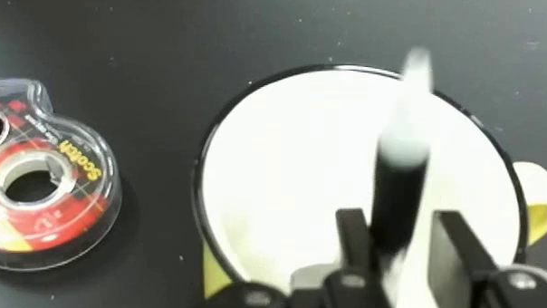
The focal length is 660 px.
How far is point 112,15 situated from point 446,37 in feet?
0.576

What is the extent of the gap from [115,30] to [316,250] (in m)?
0.206

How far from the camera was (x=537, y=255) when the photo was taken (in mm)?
282

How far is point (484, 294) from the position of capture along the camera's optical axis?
131mm

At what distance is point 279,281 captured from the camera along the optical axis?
166 millimetres

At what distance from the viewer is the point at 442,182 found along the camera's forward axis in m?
0.193

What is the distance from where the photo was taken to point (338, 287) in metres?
0.125

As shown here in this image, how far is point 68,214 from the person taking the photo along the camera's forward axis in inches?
9.94

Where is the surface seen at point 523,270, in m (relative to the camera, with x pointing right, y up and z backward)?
(0.049, -0.023, -0.128)

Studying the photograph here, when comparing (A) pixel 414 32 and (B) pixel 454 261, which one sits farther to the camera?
(A) pixel 414 32

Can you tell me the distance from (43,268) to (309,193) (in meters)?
0.123

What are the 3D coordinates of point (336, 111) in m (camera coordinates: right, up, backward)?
(0.019, 0.013, -0.203)

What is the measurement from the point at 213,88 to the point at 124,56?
0.154 ft

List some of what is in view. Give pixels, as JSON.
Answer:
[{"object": "pen", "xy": [399, 196]}]

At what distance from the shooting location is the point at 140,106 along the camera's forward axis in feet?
1.013

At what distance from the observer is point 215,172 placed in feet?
0.606

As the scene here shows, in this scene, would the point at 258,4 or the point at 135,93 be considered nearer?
the point at 135,93

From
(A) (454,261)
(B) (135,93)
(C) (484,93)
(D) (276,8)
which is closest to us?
(A) (454,261)
